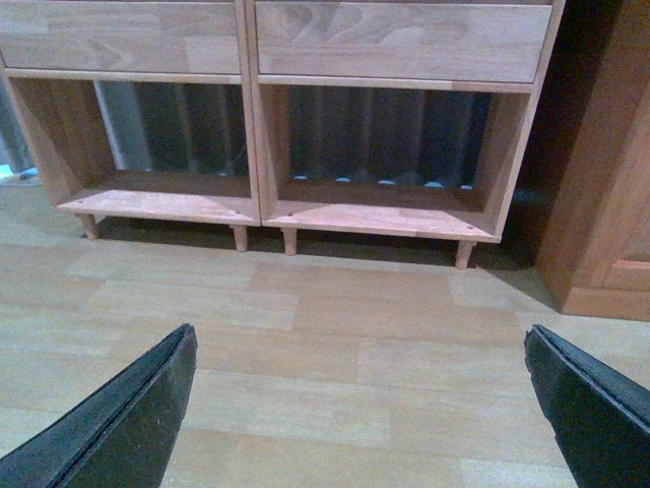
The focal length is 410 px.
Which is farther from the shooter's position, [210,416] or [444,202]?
[444,202]

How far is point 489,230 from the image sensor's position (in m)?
1.043

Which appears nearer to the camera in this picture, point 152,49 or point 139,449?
point 139,449

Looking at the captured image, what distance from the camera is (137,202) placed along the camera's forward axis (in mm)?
1167

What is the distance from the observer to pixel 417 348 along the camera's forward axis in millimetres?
835

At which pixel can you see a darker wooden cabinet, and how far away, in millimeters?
[609,202], 784 millimeters

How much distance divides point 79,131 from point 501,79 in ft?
3.593

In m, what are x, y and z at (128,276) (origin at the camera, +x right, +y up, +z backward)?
(-0.505, -0.070, -1.033)

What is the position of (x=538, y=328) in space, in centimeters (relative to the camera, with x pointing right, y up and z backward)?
(5.4, -2.0, -10.2)

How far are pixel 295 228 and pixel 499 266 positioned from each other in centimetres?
56.0

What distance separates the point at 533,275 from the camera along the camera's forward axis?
1.051 meters

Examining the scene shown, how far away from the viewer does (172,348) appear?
0.288ft

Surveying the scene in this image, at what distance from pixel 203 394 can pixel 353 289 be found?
43.2 cm

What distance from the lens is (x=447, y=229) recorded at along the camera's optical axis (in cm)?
105.1

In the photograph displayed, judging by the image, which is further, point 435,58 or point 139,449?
point 435,58

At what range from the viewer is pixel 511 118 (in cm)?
90.7

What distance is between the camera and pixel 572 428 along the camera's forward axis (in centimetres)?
8.4

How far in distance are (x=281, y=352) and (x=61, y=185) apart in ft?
2.572
